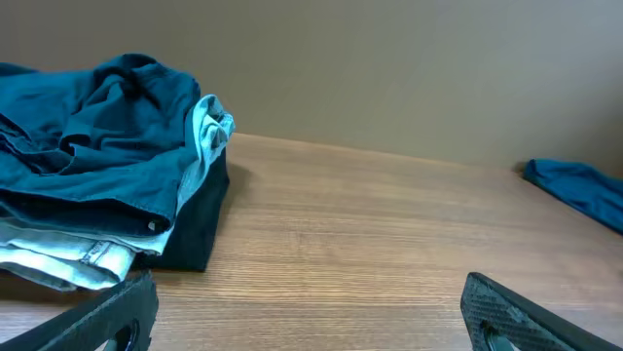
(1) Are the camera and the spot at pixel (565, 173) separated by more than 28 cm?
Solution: Yes
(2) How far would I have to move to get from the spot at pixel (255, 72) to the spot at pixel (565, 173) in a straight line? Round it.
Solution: 71 cm
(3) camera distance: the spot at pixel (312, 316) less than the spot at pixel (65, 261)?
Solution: No
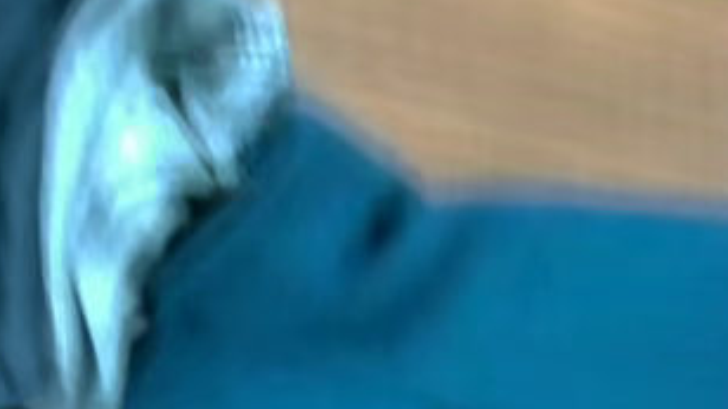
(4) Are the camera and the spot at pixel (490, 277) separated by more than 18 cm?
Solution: Yes
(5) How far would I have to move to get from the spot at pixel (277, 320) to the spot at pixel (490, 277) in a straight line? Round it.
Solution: 8 cm
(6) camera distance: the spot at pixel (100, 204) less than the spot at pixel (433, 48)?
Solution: Yes
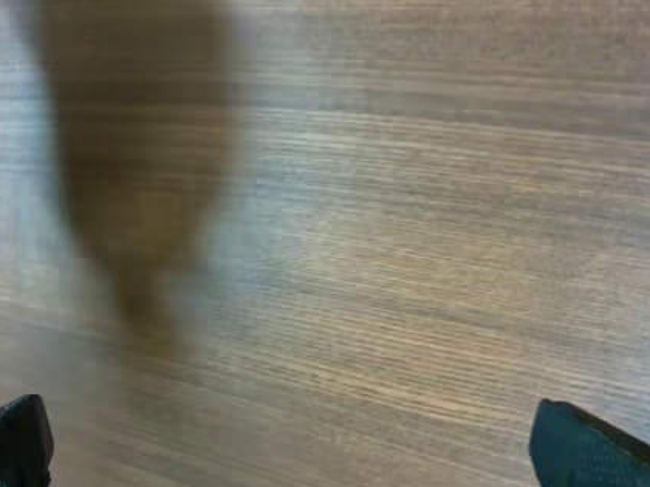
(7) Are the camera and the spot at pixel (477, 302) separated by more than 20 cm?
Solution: Yes
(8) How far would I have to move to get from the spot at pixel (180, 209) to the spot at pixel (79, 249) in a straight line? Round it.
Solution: 8 cm
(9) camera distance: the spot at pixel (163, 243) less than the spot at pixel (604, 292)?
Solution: No
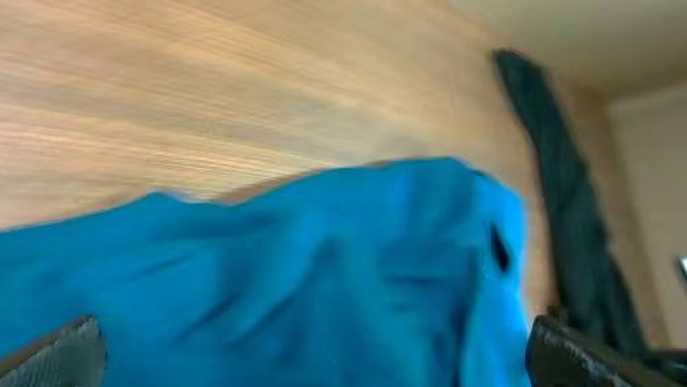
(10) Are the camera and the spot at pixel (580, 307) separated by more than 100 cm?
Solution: No
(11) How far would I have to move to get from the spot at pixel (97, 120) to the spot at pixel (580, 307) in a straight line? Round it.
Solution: 53 cm
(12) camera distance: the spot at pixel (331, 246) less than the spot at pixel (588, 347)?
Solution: No
